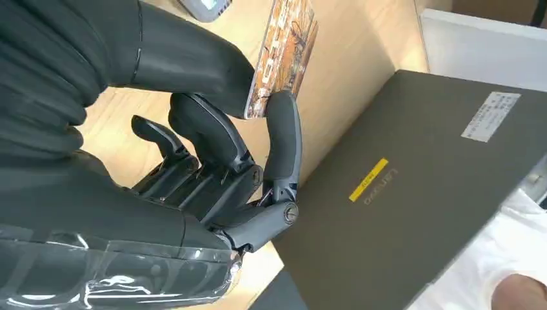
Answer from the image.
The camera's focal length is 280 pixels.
Question: Range to the surface at x=401, y=264? Roughly is fine.
Answer: about 12 inches

Question: camera to the surface at x=499, y=202 distance pls
Roughly is fine.
Answer: about 10 inches

Question: Need the closer of the surface at x=342, y=19 and the surface at x=326, y=156 to the camera.
Answer: the surface at x=342, y=19

